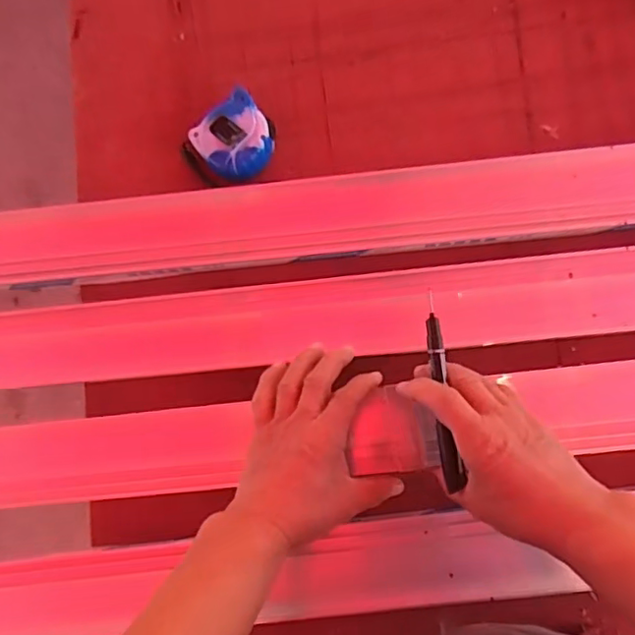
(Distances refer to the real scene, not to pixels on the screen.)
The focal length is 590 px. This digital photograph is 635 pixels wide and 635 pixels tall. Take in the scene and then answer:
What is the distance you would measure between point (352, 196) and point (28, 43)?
1091mm

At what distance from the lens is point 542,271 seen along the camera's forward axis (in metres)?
0.517

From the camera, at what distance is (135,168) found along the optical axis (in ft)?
1.896

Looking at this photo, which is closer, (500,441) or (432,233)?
(500,441)

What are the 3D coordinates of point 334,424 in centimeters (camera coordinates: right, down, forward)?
(1.3, 8.1, 45.1)

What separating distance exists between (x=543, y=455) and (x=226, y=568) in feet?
0.714

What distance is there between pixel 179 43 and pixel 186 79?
0.040 meters

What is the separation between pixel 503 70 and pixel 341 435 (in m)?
0.374

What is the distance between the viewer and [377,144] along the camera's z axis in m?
0.564

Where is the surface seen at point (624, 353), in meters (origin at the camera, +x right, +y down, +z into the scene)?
(0.259, 0.030, 0.500)

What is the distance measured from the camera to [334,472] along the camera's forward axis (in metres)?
0.442

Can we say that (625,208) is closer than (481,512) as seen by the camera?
No

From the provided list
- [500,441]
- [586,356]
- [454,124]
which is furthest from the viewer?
[454,124]

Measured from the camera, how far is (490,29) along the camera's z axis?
563 mm

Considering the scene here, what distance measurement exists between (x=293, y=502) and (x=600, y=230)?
1.126 feet

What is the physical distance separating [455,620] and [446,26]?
0.539 meters

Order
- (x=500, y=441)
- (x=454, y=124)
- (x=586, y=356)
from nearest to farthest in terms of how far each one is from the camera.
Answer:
1. (x=500, y=441)
2. (x=586, y=356)
3. (x=454, y=124)

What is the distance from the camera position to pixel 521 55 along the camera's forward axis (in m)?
0.555

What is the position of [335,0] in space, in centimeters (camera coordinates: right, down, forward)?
(1.8, -31.9, 59.5)

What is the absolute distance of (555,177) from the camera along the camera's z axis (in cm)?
52.3

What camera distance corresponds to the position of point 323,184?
21.93 inches

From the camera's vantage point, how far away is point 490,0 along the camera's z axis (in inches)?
22.28

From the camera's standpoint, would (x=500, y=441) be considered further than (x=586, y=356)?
No
